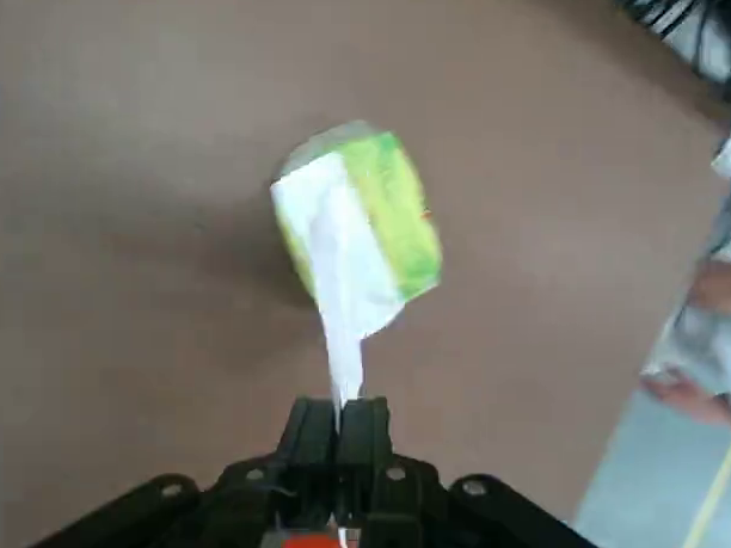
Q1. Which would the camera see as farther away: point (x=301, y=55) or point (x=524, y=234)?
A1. point (x=524, y=234)

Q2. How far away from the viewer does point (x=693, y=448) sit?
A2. about 187.0 cm

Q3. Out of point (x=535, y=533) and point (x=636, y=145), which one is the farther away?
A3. point (x=636, y=145)

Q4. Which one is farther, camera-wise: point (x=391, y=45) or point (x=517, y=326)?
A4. point (x=517, y=326)

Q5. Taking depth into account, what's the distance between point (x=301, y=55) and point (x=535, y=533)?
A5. about 34.7 cm

